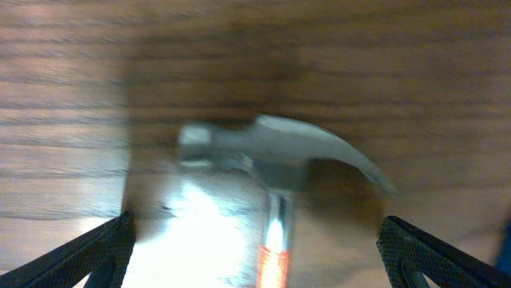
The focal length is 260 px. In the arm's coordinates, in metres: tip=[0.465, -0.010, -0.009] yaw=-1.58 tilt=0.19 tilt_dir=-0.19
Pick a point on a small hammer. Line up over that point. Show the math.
Small hammer: at (270, 149)
Where the gripper would land: (252, 231)
Error right in the image: about 0.006 m
Error up in the image: about 0.033 m
Image right, in the arm's axes = (cos(yaw), sin(yaw)) = (cos(-1.58), sin(-1.58)) = (-0.009, -1.000)
Image up, in the arm's axes = (-sin(yaw), cos(yaw)) = (1.000, -0.009)
Move = error right * image right + error up * image up = 0.006 * (-0.009, -1.000) + 0.033 * (1.000, -0.009) = (0.033, -0.006) m
New position = tip + move = (0.465, -0.010) + (0.033, -0.006) = (0.498, -0.016) m
Distance to move = sqrt(0.033^2 + (-0.006)^2) = 0.034 m
Lined up already (within 0.02 m)? 0.034 >= 0.02, so no
